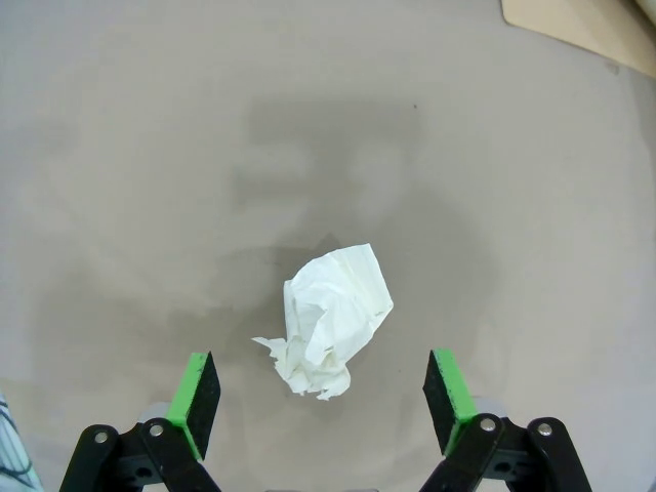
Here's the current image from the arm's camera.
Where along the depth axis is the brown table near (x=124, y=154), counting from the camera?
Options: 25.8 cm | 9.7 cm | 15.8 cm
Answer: 15.8 cm
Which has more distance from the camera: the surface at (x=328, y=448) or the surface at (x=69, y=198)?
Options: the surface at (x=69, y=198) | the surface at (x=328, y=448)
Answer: the surface at (x=328, y=448)
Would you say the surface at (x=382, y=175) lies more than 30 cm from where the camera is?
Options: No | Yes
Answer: No
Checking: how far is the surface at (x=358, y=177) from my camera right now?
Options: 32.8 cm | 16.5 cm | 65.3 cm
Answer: 16.5 cm
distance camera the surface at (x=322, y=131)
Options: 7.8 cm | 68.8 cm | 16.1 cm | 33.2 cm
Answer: 16.1 cm
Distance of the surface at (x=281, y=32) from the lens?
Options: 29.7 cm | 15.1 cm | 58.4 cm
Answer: 15.1 cm
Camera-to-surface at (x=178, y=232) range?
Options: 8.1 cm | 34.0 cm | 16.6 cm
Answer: 16.6 cm
